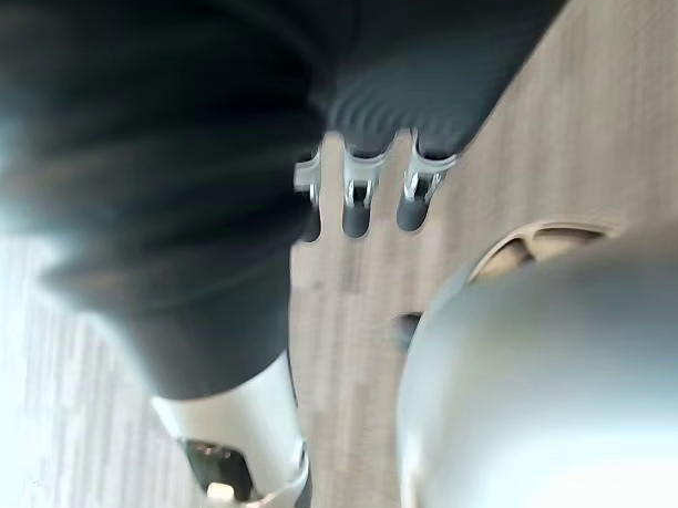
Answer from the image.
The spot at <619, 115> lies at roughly 50cm from the camera.
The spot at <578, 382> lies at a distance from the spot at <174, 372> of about 14cm.
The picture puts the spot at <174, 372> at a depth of 6cm.
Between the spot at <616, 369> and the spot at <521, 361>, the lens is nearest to the spot at <616, 369>.
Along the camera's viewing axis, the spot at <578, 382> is 13cm out.
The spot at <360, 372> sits 63cm from the camera.
